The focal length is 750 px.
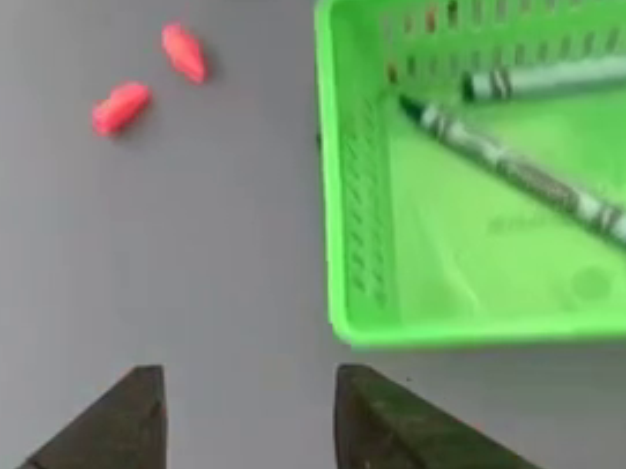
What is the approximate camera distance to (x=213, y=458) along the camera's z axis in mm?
260

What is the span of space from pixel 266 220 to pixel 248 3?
95mm

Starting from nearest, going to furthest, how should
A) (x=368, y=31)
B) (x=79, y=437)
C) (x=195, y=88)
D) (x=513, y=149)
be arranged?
1. (x=79, y=437)
2. (x=368, y=31)
3. (x=513, y=149)
4. (x=195, y=88)

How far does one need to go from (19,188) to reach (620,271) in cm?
22.9

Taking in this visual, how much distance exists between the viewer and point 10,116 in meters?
0.319

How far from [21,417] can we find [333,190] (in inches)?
6.14

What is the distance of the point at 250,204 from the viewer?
287 millimetres

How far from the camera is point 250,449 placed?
25.9 cm

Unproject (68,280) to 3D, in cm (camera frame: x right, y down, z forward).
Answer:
(-9.9, 1.8, 29.1)

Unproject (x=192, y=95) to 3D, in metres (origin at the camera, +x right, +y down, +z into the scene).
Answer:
(-0.049, -0.056, 0.305)

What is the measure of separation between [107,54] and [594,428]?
0.234m

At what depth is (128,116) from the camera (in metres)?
0.304

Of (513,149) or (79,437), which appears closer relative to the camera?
(79,437)

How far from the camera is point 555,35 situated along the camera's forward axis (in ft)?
0.855

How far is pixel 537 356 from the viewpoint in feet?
0.833

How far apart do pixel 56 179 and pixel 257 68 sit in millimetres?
95

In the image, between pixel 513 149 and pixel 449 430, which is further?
pixel 513 149

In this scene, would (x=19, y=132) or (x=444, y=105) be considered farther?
(x=19, y=132)

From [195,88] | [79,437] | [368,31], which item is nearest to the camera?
[79,437]

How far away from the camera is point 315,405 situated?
26.1 cm

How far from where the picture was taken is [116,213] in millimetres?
296

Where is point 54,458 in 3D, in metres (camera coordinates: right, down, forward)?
(-0.025, 0.022, 0.069)

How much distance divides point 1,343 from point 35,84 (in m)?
0.116
